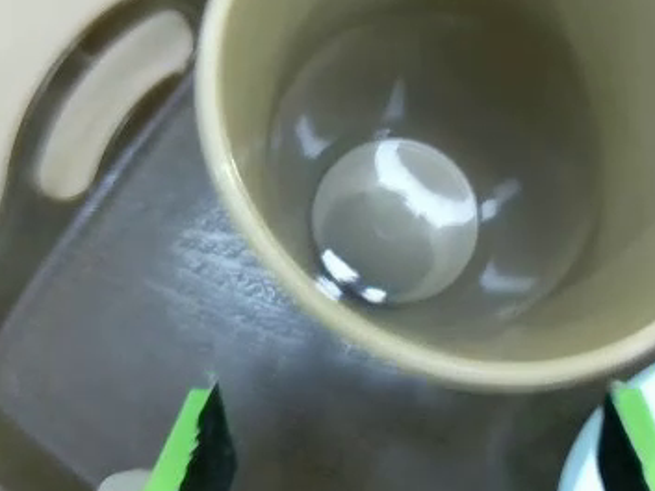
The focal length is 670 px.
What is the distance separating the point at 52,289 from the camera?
0.246 metres

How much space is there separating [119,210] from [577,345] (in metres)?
0.194

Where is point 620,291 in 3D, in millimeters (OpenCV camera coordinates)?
(54, 9, 116)

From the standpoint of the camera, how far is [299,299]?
88 millimetres

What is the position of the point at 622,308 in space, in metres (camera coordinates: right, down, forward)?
(0.049, 0.011, 0.105)

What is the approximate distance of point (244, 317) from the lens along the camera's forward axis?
245mm

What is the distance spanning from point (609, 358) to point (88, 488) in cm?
21.6

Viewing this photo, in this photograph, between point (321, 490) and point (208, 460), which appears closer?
point (208, 460)

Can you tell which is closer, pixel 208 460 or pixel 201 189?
pixel 208 460

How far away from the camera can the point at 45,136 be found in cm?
22.8

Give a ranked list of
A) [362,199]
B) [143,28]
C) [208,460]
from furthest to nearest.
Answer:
[143,28] > [362,199] > [208,460]

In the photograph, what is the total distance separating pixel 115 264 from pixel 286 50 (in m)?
0.140

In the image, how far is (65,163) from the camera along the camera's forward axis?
0.253 metres

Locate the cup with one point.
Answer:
[416,123]

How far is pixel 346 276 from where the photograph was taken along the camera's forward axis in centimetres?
22.9

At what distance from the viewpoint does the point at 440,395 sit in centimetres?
24.3

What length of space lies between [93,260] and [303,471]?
11.1 centimetres

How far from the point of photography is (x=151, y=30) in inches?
10.17
